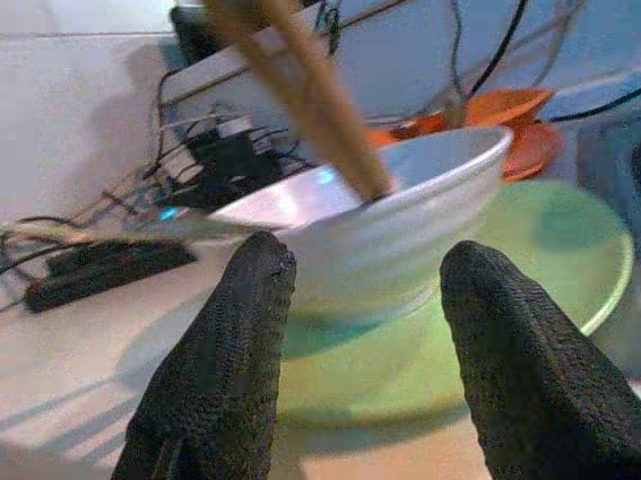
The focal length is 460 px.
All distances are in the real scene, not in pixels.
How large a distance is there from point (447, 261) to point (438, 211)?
72 millimetres

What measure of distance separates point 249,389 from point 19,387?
0.333m

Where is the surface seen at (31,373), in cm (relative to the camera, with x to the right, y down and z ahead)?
(-21.6, 9.9, 34.1)

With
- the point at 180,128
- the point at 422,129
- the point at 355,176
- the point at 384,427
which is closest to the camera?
the point at 355,176

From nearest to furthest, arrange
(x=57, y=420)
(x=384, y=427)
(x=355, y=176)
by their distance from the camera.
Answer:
(x=355, y=176), (x=384, y=427), (x=57, y=420)

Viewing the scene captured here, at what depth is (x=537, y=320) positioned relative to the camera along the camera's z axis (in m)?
0.068

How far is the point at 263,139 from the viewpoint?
0.711 meters

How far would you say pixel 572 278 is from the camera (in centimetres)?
19.0

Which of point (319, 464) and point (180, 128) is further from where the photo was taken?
point (180, 128)

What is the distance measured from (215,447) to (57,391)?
0.289 meters

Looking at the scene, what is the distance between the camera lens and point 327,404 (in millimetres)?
161

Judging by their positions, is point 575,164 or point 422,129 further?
point 575,164

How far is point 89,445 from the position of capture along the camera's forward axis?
22.1 cm

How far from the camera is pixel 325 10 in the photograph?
590 millimetres

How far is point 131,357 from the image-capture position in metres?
0.302

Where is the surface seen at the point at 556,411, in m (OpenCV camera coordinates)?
(0.031, 0.023, 0.059)

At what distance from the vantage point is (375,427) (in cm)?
16.0

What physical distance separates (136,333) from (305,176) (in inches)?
6.92

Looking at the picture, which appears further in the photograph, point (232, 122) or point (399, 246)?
point (232, 122)

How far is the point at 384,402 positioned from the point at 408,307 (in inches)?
2.38

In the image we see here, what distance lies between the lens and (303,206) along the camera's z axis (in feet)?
0.963

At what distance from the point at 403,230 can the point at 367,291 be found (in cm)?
3.4

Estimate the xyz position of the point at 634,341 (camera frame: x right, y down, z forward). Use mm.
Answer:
(108, 35, 153)
